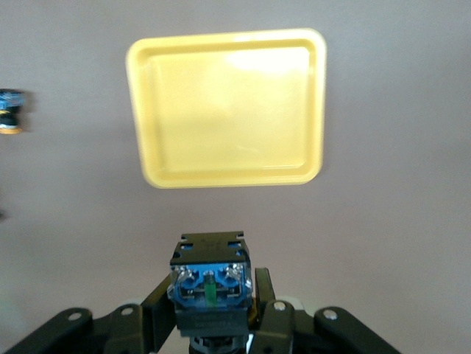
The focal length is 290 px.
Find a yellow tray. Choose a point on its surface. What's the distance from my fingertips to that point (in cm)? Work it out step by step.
Where the fingertips would meet: pixel (218, 282), depth ≈ 16.4 cm
Yellow tray: pixel (228, 105), depth ≈ 52.0 cm
Ahead = object depth − fingertip depth = 52.0 − 16.4 = 35.6 cm
Right of the fingertips ≈ -0.5 cm
Down from the fingertips ≈ -19.3 cm
Total distance = √(ahead² + right² + down²) = √(35.6² + (-0.5)² + (-19.3)²) = 40.5 cm
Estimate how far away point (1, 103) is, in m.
0.509
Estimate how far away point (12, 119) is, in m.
0.526
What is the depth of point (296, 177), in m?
0.530
